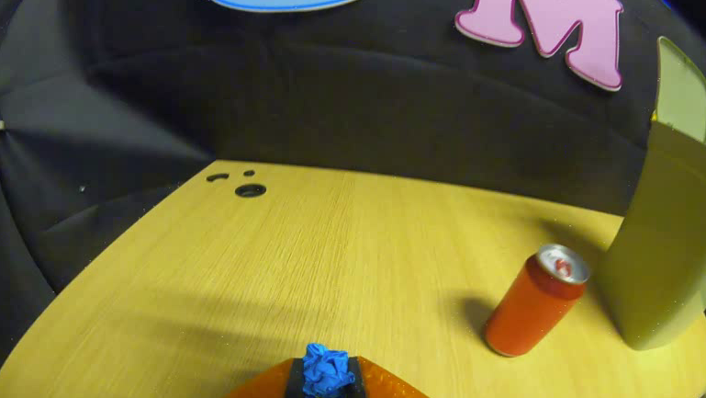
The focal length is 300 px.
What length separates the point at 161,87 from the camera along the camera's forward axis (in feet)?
1.444

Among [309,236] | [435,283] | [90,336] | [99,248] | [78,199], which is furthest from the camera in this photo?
[99,248]

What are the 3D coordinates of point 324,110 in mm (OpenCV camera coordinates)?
(-45, -173, 485)

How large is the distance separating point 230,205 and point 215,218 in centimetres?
4.6

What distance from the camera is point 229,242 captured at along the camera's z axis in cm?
34.4

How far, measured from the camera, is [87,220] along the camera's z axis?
445 millimetres

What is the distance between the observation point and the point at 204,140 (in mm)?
532

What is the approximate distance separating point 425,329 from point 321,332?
0.100 metres

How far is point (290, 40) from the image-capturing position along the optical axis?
15.79 inches

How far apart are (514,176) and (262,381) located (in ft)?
1.894

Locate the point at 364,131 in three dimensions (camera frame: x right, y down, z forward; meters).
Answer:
(0.023, -0.135, 0.508)

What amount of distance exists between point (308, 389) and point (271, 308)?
0.162 meters

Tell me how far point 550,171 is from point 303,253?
501mm

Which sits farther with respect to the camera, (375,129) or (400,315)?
(375,129)

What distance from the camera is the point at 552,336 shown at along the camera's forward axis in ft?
0.775

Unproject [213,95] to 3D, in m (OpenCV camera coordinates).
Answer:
(-0.245, -0.223, 0.463)

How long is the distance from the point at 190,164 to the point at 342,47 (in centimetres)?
41.3

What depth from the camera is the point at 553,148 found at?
45.8cm

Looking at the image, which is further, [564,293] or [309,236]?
[309,236]

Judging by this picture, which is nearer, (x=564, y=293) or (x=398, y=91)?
(x=564, y=293)

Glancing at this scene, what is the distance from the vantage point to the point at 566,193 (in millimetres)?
511

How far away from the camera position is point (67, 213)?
0.399m

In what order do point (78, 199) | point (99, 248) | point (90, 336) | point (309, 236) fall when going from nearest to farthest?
point (90, 336)
point (309, 236)
point (78, 199)
point (99, 248)
